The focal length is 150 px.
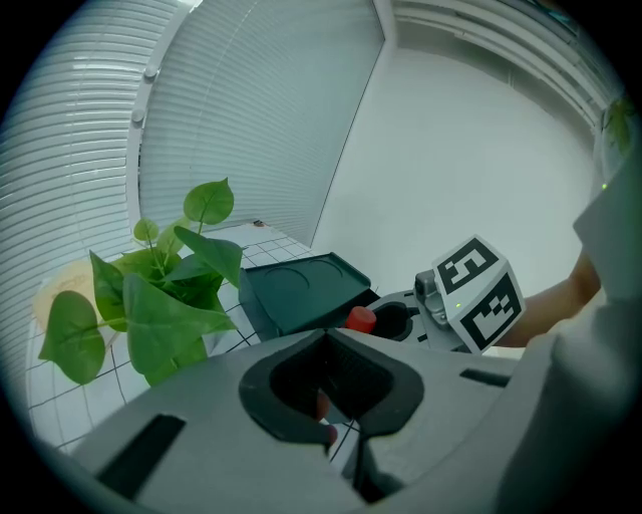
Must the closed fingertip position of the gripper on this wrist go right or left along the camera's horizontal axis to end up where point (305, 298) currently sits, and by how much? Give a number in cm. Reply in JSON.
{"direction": "left", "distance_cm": 3.7}

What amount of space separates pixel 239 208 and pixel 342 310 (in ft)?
1.791

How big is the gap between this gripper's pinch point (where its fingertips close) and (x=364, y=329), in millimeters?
61

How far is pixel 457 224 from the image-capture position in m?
0.739

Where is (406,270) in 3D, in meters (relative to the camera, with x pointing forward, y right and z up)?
(0.964, 0.579, -0.100)

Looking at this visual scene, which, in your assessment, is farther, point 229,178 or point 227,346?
point 229,178

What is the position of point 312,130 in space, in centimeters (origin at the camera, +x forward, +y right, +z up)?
(64.1, -5.2, 64.4)

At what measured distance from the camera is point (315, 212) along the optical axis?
3.576 feet

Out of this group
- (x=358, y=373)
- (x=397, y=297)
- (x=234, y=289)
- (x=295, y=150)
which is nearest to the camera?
(x=358, y=373)

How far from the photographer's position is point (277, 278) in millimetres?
265

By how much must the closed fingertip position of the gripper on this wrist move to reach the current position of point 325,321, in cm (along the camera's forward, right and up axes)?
(13.3, -0.3, -5.7)

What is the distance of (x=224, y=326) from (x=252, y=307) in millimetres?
133

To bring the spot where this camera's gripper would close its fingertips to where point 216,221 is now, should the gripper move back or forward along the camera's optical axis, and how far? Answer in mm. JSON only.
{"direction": "forward", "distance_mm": 34}

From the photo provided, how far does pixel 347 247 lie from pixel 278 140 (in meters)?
0.826

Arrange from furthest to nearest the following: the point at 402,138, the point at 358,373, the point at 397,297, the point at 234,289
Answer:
the point at 402,138 → the point at 234,289 → the point at 397,297 → the point at 358,373

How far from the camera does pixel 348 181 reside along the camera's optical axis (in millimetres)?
1002

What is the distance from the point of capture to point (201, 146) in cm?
31.1

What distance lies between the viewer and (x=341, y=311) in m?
0.275

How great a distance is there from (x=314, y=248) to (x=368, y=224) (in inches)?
19.52

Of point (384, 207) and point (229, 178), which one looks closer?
point (229, 178)

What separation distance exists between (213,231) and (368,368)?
0.584 meters

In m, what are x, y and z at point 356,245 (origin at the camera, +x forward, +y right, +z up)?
(1.097, 0.250, 0.078)

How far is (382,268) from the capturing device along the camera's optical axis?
41.08 inches

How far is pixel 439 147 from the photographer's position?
2.188ft

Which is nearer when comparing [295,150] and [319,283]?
[319,283]

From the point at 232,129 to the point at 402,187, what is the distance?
936 millimetres

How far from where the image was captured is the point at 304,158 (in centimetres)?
71.3
